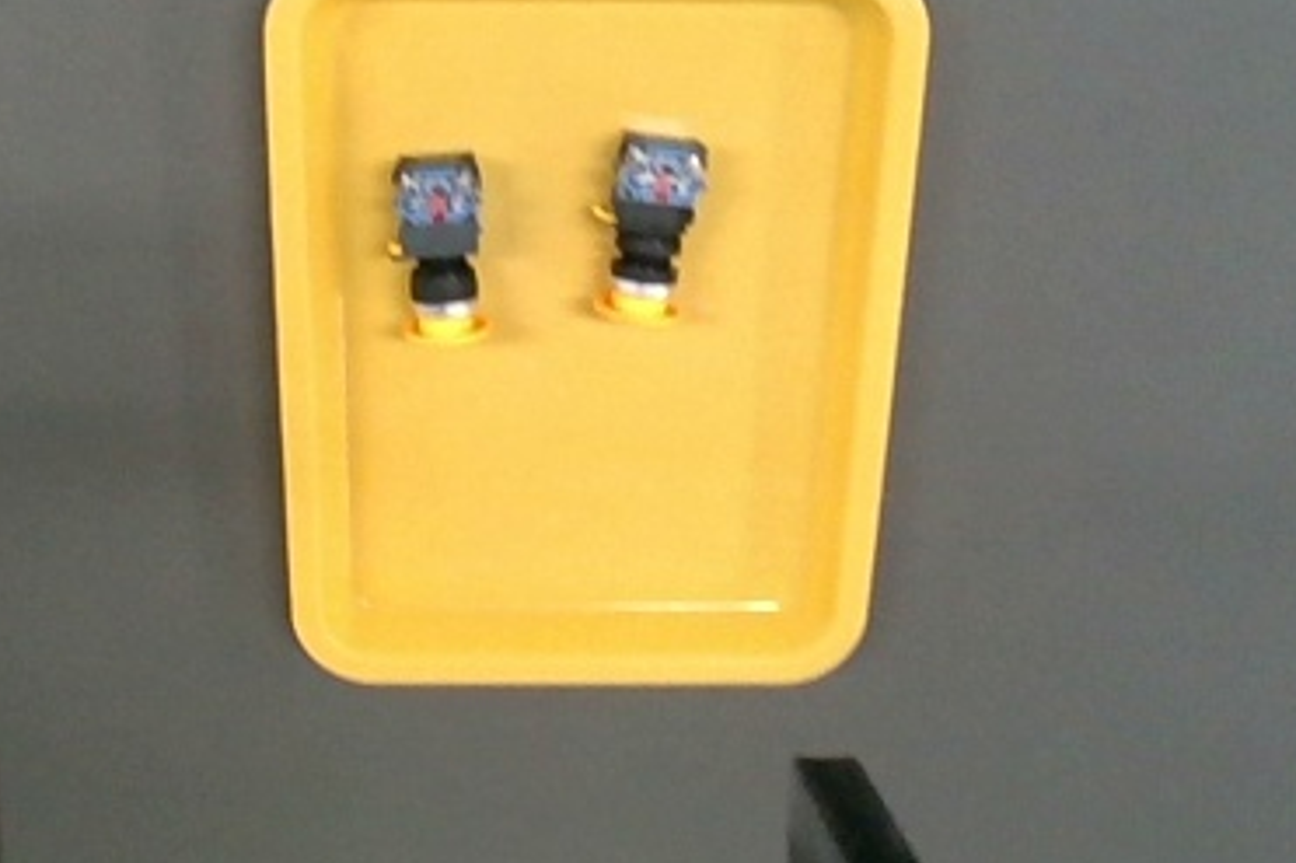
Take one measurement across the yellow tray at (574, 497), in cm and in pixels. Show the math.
Physical span ~ 26.5 cm
Edge pixels: (277, 314), (899, 314)
Span in pixels = 899 - 277 = 622 px
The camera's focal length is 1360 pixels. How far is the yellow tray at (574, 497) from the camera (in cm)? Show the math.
Depth = focal length * physical span / span in pixels = 1360 * 26.5 / 622 = 57.9 cm
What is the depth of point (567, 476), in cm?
63.0
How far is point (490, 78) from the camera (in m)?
0.570
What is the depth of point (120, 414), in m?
0.623
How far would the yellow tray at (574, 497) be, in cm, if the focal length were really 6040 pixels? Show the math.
Depth = focal length * physical span / span in pixels = 6040 * 26.5 / 622 = 257.3 cm
